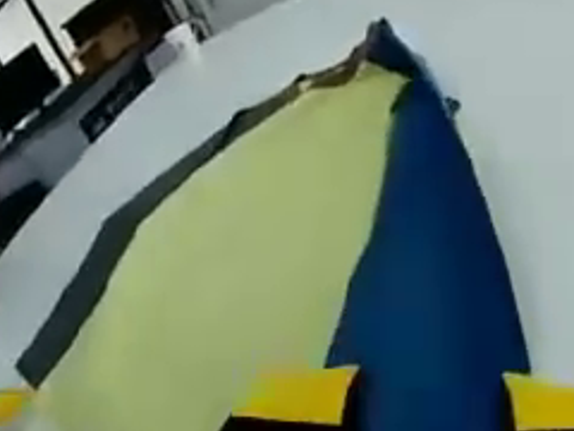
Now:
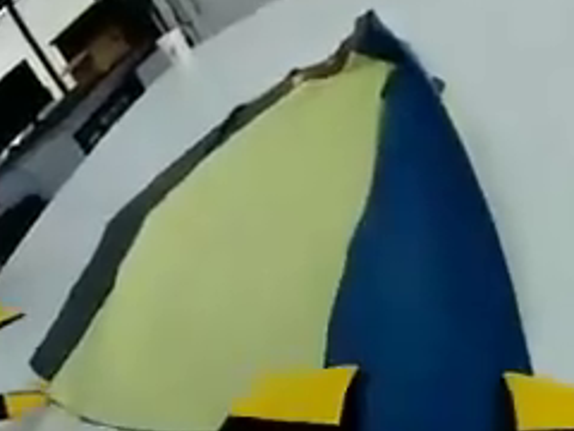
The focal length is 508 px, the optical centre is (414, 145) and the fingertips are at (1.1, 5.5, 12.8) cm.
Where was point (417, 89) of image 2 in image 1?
[429, 105]
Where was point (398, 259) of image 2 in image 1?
[404, 277]
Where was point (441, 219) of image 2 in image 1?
[448, 239]
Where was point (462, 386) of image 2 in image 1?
[465, 407]
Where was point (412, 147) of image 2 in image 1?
[422, 164]
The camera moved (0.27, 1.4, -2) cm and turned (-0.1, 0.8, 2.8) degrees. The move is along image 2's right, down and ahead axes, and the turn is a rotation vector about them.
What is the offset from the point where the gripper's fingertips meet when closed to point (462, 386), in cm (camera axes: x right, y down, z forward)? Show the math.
Match in image 1: (465, 407)
Lens distortion: too large to triangulate
Estimated depth ~ 19.1 cm
Right of the camera ~ 2.0 cm
Down from the camera ~ 9.9 cm
From the fingertips = (right, down, depth) - fingertips = (2.0, 9.9, 19.1) - (1.1, 5.5, 12.8) = (0.9, 4.4, 6.3) cm
If I closed now, would that point be between the fingertips? no
